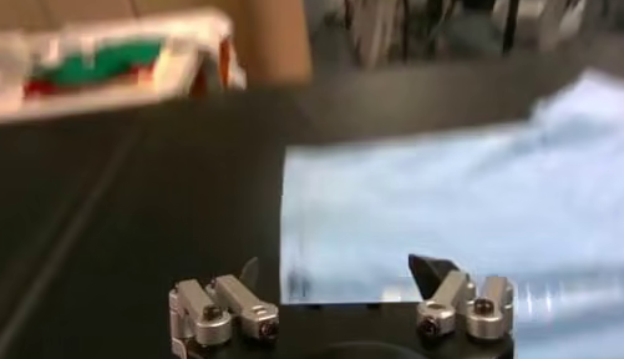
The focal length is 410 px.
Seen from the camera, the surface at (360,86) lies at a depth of 0.638 m.
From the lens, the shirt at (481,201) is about 0.398 m away.
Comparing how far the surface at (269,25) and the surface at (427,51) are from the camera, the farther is the surface at (427,51).
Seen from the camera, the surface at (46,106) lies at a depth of 0.720 m.
